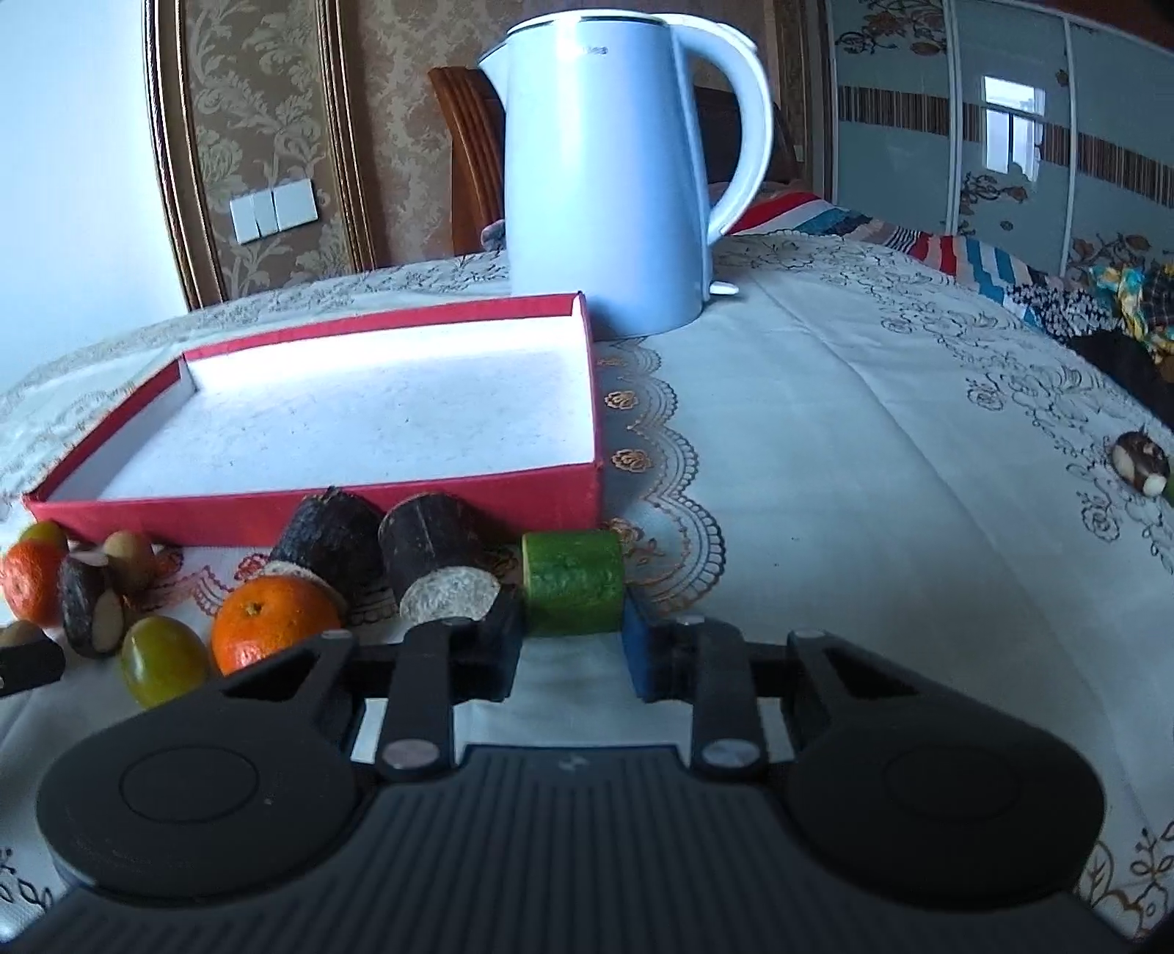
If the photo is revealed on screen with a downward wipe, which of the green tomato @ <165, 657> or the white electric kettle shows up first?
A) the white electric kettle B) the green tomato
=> A
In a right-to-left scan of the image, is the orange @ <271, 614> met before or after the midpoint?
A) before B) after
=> B
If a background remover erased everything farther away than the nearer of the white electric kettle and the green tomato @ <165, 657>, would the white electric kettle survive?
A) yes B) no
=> B
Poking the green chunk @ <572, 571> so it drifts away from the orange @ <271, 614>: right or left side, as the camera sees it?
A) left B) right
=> A
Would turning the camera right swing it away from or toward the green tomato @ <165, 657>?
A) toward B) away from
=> B
